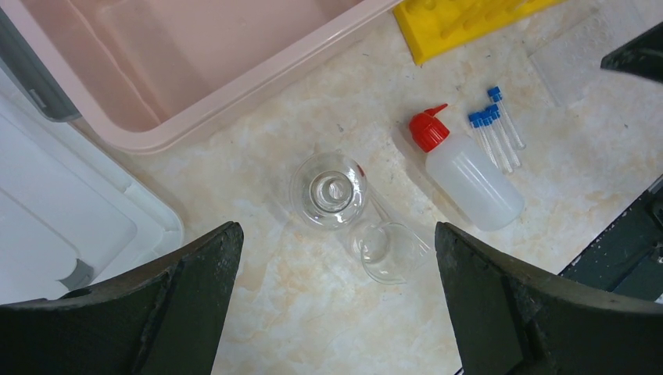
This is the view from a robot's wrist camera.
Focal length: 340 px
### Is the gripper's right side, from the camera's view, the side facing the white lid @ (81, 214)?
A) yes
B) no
B) no

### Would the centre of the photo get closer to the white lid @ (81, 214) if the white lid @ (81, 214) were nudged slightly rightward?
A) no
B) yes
B) yes

